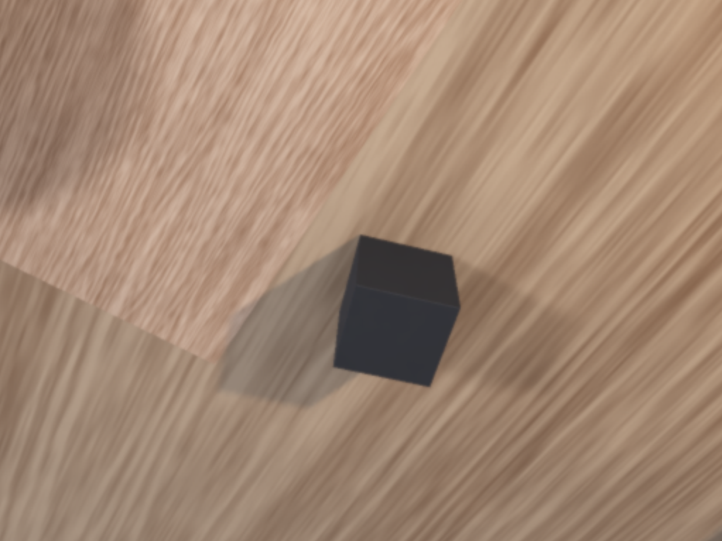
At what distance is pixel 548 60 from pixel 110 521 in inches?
14.86

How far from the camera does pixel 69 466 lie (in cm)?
40.3

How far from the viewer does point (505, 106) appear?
280mm

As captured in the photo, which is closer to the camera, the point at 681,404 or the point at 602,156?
the point at 602,156

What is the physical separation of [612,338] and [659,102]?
0.12m

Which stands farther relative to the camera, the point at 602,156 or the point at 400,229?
the point at 400,229

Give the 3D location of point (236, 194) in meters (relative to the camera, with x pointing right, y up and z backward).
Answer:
(-0.057, 0.035, -0.305)

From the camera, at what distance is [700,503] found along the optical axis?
0.40 metres

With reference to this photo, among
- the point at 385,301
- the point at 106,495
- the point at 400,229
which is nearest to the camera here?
the point at 385,301

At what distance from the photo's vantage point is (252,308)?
13.30 inches

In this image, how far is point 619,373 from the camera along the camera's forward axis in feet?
1.15

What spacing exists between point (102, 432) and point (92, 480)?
0.142 feet

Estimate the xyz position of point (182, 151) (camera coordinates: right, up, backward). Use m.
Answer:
(-0.079, 0.053, -0.296)

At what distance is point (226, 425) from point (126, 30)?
0.22 m

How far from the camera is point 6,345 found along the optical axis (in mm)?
356

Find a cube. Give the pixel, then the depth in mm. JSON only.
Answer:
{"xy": [396, 311], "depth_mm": 281}

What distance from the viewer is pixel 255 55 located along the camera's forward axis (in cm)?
27.3

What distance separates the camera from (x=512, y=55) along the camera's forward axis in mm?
269
